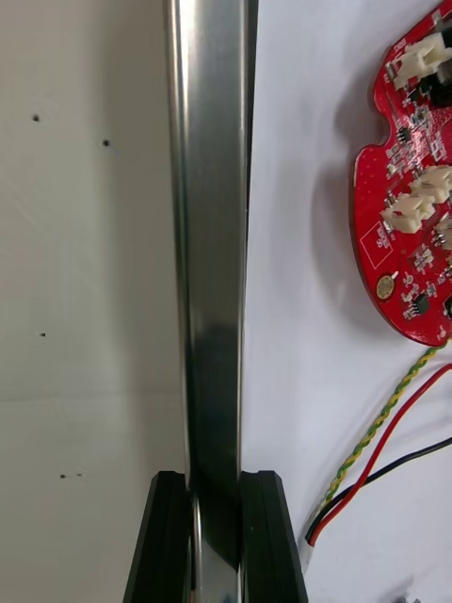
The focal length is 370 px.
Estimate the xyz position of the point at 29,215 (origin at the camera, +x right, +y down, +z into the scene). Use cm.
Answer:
(-5.5, -2.5, 10.8)

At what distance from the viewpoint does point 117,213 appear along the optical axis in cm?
11.2

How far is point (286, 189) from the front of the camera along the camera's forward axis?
4.68 inches

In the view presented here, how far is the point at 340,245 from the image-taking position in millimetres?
130

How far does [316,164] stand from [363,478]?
0.465 ft

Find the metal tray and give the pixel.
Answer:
(213, 236)

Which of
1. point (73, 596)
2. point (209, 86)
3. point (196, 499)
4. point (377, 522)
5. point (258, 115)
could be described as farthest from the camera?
point (377, 522)

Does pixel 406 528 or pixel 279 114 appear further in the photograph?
pixel 406 528

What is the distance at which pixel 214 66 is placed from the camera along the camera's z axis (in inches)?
2.48

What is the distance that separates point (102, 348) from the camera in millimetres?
127

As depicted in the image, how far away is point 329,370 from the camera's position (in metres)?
0.148

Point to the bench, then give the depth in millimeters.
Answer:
(86, 236), 113 millimeters

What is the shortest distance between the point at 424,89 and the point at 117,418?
5.95 inches

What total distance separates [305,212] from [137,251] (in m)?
0.056

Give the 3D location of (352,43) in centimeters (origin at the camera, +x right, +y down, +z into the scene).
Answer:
(4.0, -7.6, 10.8)

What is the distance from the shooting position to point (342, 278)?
0.442 feet

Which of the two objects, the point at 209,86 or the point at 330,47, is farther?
the point at 330,47

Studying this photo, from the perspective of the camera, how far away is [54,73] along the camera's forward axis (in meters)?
0.097

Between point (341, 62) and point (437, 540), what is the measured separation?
23.7cm
